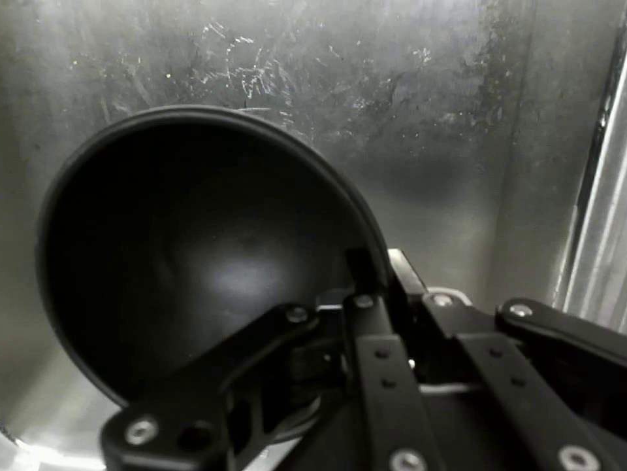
What's the z-distance of the surface at column 413, row 54 from the camera? Answer in mm. Use a full sentence.
The distance between the lens and the surface at column 413, row 54 is 309 mm.
Need depth of the black bowl at pixel column 193, row 241 from the camera. Answer in mm. Use a full sentence.
The black bowl at pixel column 193, row 241 has a depth from the camera of 201 mm.
depth of the surface at column 360, row 70
Answer in mm. Use a full sentence.
The range from the camera to the surface at column 360, row 70 is 316 mm.
